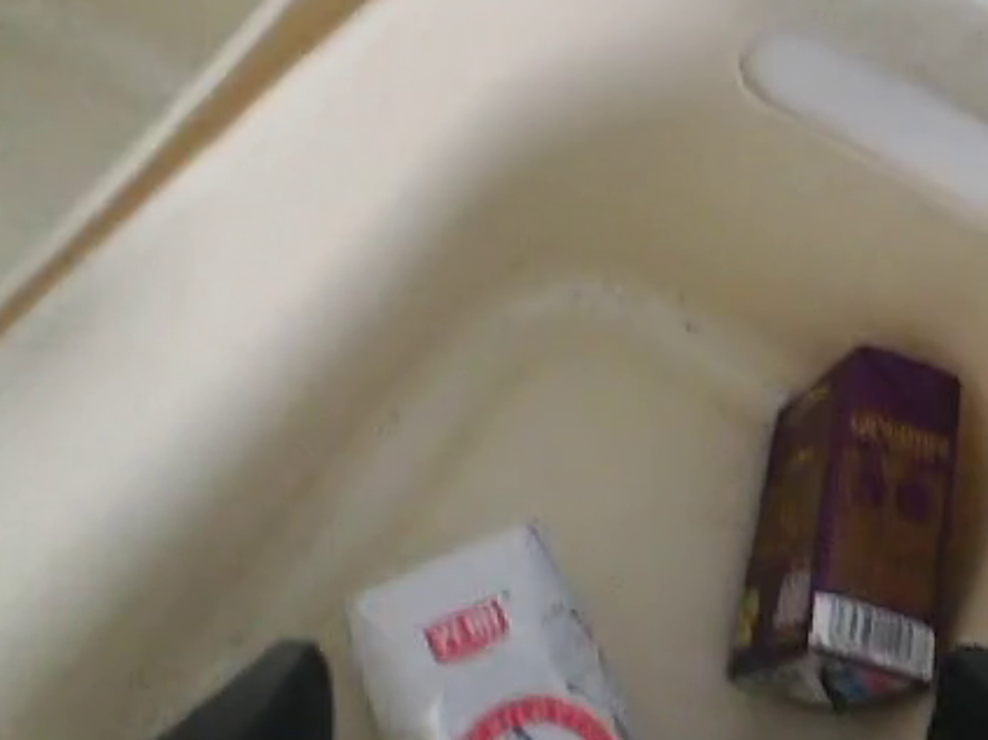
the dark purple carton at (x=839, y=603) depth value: 26.8 centimeters.
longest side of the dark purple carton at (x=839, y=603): 9.1 centimeters.
